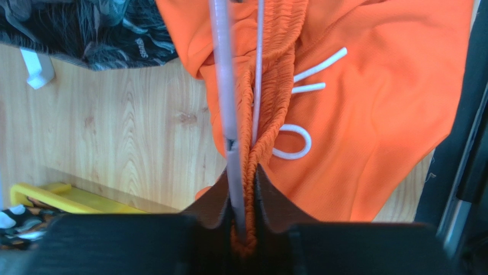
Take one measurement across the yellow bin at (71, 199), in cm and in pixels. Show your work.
Actual size ≈ 18.4 cm
Edge pixels: (11, 190), (128, 206)
Apparent size = √((128 − 11)² + (206 − 190)²) = 118 px
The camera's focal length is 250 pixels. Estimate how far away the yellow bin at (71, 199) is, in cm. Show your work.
Depth = focal length × actual size ÷ apparent size = 250 × 18.4 ÷ 118 = 39.0 cm
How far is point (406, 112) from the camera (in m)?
0.230
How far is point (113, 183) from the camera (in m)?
0.396
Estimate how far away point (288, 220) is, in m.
0.073
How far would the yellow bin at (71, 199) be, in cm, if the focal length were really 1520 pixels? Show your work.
Depth = focal length × actual size ÷ apparent size = 1520 × 18.4 ÷ 118 = 237.0 cm
